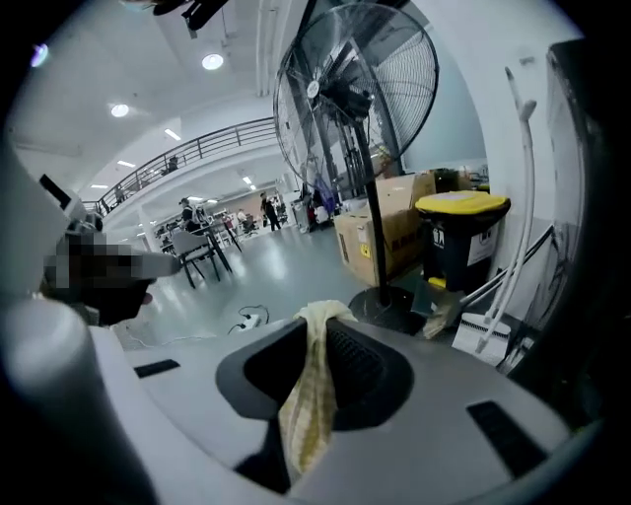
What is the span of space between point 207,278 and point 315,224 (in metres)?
2.363

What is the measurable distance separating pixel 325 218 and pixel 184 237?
2378mm

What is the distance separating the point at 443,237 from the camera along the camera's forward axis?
62.9 cm

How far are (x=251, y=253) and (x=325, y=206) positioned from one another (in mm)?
1701

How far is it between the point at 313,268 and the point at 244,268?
3.753 ft

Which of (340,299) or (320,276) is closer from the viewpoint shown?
(340,299)

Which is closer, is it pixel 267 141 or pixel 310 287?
pixel 310 287

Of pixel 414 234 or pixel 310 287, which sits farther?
pixel 310 287

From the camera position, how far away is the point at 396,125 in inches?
45.96

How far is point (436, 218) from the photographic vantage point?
609mm

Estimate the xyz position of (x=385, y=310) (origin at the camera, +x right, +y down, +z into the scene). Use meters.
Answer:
(0.347, 0.334, 0.713)

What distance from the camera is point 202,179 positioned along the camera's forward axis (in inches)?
153.98

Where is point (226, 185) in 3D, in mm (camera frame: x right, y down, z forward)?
(-3429, -2226, 4712)

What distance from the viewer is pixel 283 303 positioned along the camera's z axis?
1073 mm

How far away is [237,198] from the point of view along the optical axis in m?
5.080

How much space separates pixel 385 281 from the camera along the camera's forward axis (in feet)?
2.263

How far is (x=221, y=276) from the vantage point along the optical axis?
1.904 m
